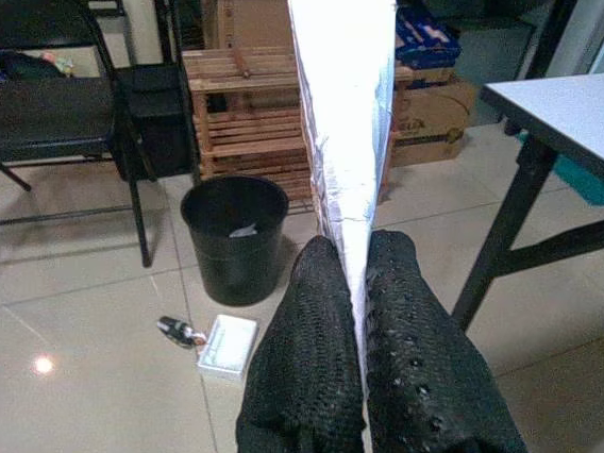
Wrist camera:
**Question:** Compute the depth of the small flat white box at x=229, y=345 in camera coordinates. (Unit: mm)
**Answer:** 986 millimetres.

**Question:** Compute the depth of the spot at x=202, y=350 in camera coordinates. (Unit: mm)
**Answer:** 984 millimetres.

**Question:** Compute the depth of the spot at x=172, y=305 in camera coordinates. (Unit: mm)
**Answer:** 1078 millimetres.

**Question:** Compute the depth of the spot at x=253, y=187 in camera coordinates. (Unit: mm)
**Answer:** 1113 millimetres.

